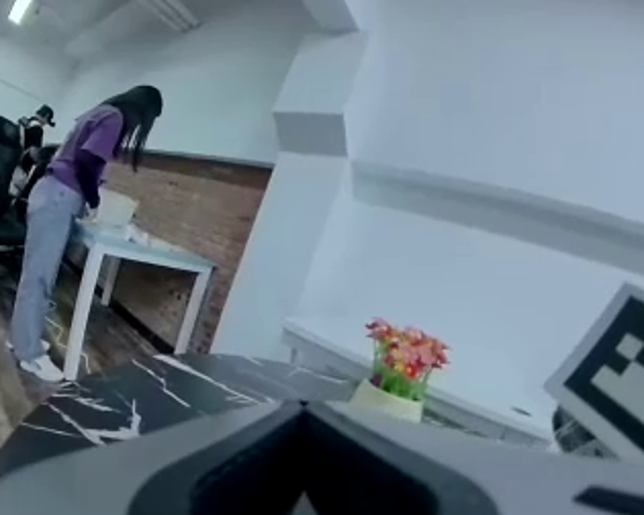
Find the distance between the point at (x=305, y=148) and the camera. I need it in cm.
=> About 148.6 cm.
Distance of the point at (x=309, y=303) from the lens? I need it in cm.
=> About 140.7 cm.
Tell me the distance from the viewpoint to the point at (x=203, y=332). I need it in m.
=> About 1.813 m.
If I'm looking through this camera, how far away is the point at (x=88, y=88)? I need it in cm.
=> About 334.2 cm.
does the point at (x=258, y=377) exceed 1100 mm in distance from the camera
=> No.
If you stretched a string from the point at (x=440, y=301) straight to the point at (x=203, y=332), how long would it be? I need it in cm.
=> About 138.0 cm.
